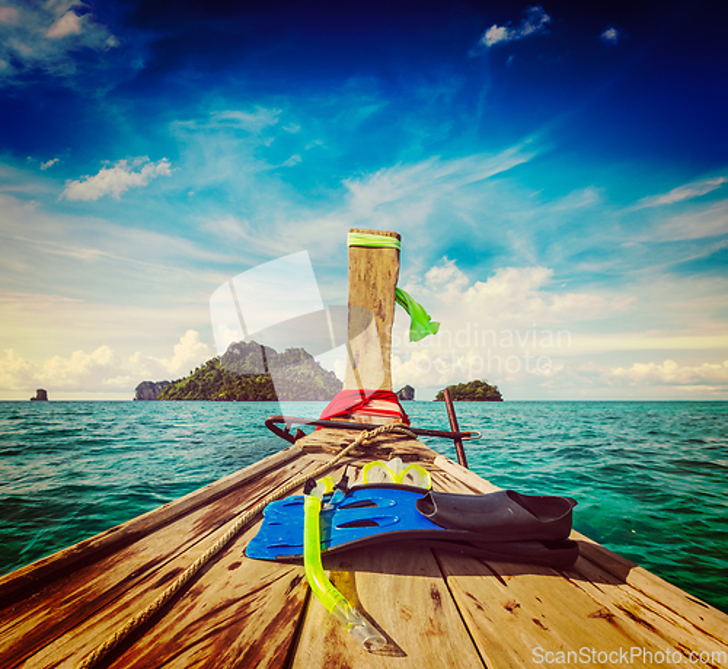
How far away does the green snorkel seen at (319, 575) sit from the point where this was shot? Round it.
62 cm
Along the viewing direction, how far away is the snorkeling set? Round it.
72 cm
Where along the depth axis is the surface at (517, 550), counting from the camera? Round it.
70 cm
In this picture, how far from the camera is the surface at (516, 543)? Round it.
71 cm
So how far away from us is the surface at (552, 528) in this picture? Round it.
70 cm
So how far away from us is the surface at (412, 530) in this picture? Round it.
70 cm
